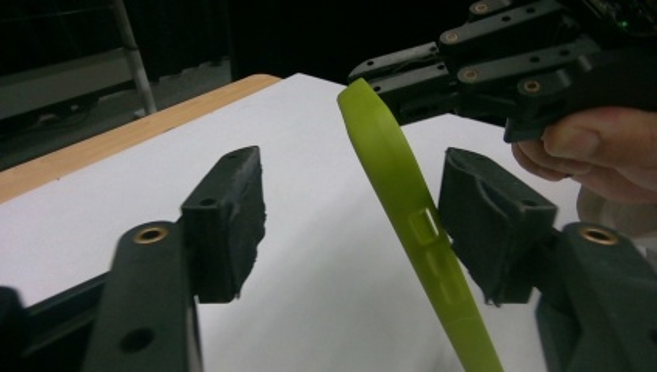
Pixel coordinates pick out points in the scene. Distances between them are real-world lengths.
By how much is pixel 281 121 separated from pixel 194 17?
2171mm

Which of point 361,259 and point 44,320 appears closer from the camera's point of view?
point 44,320

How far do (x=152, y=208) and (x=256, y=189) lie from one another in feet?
0.85

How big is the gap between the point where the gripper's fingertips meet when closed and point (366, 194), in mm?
232

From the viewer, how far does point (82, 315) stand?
66 millimetres

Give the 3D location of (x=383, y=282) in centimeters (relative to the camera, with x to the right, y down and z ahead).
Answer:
(4.2, 7.4, 25.7)

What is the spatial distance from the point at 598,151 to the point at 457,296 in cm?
8.3

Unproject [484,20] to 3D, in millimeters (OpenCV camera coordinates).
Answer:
(73, -77, 156)

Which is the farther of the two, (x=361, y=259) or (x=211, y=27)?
(x=211, y=27)

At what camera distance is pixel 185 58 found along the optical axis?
7.448 feet

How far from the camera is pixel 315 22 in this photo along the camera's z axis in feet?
4.28

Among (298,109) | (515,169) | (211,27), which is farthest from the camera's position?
(211,27)

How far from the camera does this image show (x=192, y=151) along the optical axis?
1.290 feet

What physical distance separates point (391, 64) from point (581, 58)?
0.07m

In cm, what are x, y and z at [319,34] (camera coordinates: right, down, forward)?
(-3.2, -59.6, 131.9)

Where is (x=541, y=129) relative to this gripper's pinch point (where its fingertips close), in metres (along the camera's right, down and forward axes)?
(0.076, -0.025, 0.023)

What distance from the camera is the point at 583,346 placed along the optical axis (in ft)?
0.19

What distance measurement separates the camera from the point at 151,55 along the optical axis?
2.08 meters

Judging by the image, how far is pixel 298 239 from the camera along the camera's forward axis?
0.950ft

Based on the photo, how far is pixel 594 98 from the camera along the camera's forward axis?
0.401 feet

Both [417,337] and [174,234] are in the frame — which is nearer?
[174,234]

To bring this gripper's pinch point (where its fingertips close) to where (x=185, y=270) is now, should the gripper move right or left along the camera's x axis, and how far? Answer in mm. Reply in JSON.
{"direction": "left", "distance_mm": 37}

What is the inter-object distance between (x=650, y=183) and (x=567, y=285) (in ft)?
0.47

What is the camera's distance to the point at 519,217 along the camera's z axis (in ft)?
0.24

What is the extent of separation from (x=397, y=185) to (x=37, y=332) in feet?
0.32

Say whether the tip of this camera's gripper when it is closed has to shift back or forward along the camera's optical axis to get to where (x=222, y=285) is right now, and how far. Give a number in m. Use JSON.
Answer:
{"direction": "back", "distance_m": 0.030}

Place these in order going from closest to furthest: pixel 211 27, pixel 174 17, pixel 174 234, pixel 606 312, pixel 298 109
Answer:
pixel 606 312
pixel 174 234
pixel 298 109
pixel 174 17
pixel 211 27
